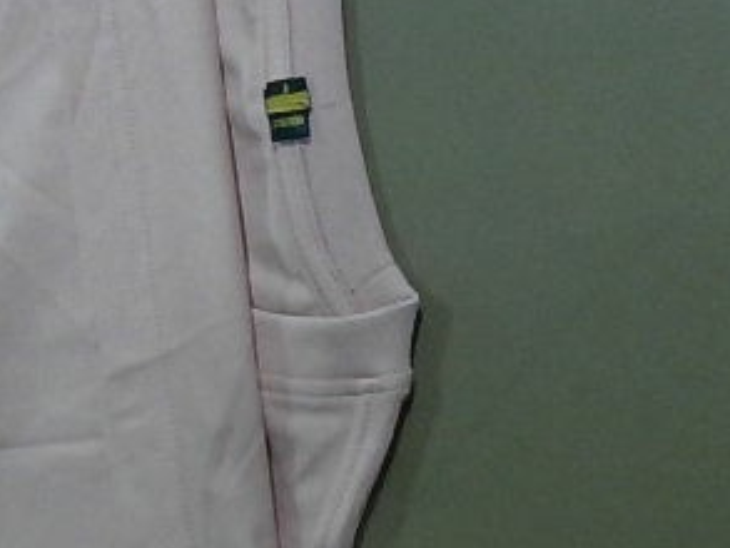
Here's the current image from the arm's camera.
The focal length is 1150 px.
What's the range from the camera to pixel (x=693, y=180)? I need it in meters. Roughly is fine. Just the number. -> 0.27
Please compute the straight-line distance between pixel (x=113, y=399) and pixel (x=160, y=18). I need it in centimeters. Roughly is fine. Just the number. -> 11
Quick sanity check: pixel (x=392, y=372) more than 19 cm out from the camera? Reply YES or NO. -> YES.
